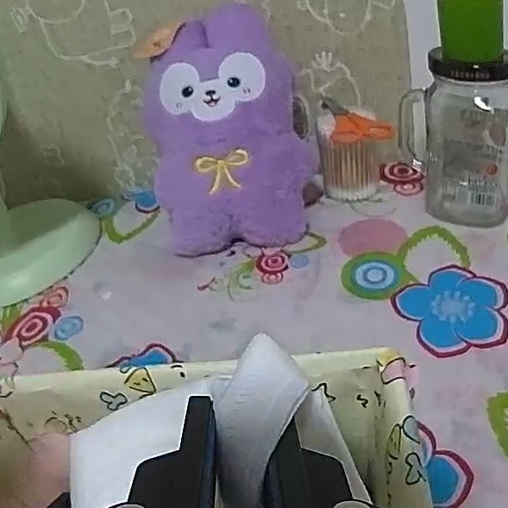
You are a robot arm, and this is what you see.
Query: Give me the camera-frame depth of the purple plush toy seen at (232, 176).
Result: Approximately 42 cm.
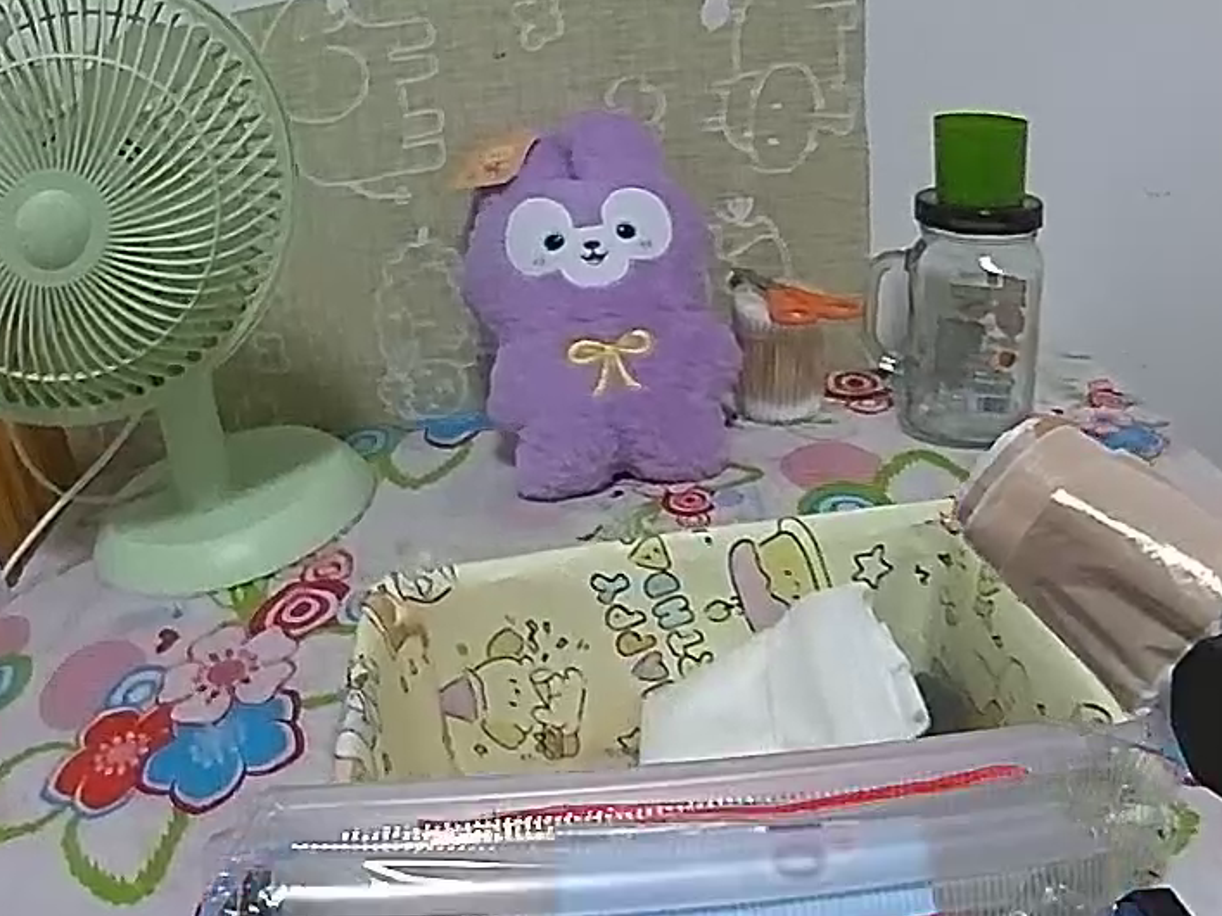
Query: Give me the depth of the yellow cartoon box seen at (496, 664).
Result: Approximately 34 cm.
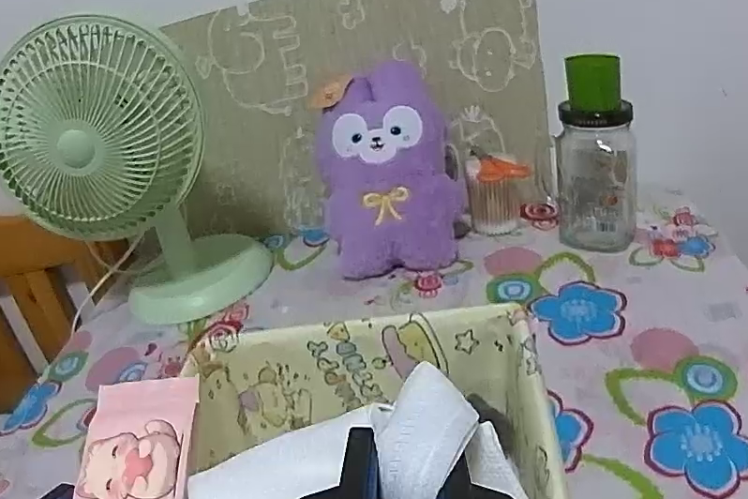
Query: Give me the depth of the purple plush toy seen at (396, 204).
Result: Approximately 54 cm.
